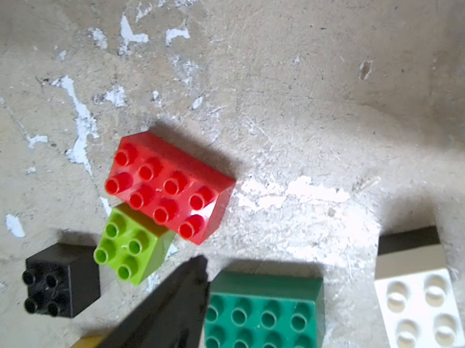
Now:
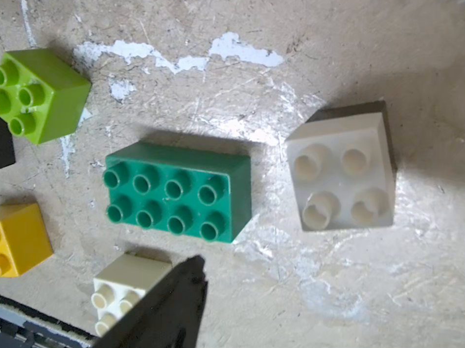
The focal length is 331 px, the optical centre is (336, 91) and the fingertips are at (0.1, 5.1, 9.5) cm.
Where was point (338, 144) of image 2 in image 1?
[418, 282]
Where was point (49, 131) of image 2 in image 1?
[147, 271]
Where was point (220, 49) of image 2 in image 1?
[295, 189]
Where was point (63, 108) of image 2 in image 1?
[159, 249]
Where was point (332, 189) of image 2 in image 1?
[413, 317]
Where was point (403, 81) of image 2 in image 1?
[449, 209]
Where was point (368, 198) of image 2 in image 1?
[444, 323]
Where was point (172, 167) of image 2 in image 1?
[263, 298]
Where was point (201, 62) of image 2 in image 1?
[279, 200]
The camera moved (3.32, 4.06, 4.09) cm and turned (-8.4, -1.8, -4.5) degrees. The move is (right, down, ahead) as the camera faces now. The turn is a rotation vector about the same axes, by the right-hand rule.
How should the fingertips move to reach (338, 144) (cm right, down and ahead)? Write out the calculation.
Same point in image 1: (418, 282)
Lens distortion: small, but non-square pixels can throw off triangulation
Depth by eye ≈ 10.8 cm
Right of the camera = (x − centre x) × depth / focal length = (338 − 336) × 10.8 / 331 = 0.1 cm
Down from the camera = (y − centre y) × depth / focal length = (144 − 91) × 10.8 / 331 = 1.7 cm
Offset = (right, down, depth) − fingertips = (0.1, 1.7, 10.8) − (0.1, 5.1, 9.5) = (0.0, -3.4, 1.3) cm
Between the fingers? no
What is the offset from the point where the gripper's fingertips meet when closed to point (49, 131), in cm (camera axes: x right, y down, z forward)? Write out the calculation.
Same point in image 1: (147, 271)
Lens distortion: small
With the camera's turn undone = (147, 271) rotated by (8.4, 1.8, 4.5) degrees = (161, 197)
Shift in x = 161 − 49 = 112 px
Pixels from centre = 161 − 336 = -175 px
Depth = (focal length × move right − pixels from centre × move ahead) / shift = (331 × 3.32 − (-175) × 4.09) / 112 = (1098.92 − (-715.75)) / 112 = 1814.67 / 112 = 16.2 cm
Right of the camera ≈ -14.1 cm
Down from the camera ≈ 1.8 cm
Offset = (right, down, depth) − fingertips = (-14.1, 1.8, 16.2) − (0.1, 5.1, 9.5) = (-14.2, -3.3, 6.7) cm
Between the fingers? no
